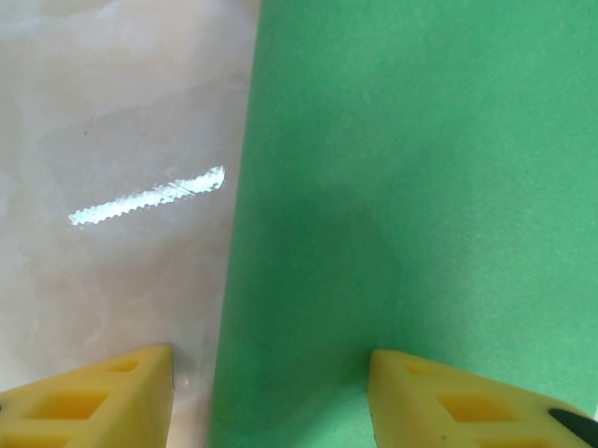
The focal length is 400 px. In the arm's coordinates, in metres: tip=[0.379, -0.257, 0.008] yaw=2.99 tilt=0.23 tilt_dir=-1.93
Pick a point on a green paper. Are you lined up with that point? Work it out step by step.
Green paper: at (418, 206)
Spot straight below the gripper: (273, 366)
Gap right in the picture: about 0.029 m
Gap up in the picture: about 0.039 m
Picture right, in the arm's axes = (cos(yaw), sin(yaw)) = (cos(2.99), sin(2.99)) = (-0.989, 0.151)
Picture up, in the arm's axes = (-sin(yaw), cos(yaw)) = (-0.151, -0.989)
Move = gap right * picture right + gap up * picture up = 0.029 * (-0.989, 0.151) + 0.039 * (-0.151, -0.989) = (-0.035, -0.034) m
Target = tip + move = (0.379, -0.257) + (-0.035, -0.034) = (0.344, -0.291) m
Length of the move = sqrt((-0.035)^2 + (-0.034)^2) = 0.049 m
Lined up (within 0.02 m)? 0.049 >= 0.02, so no
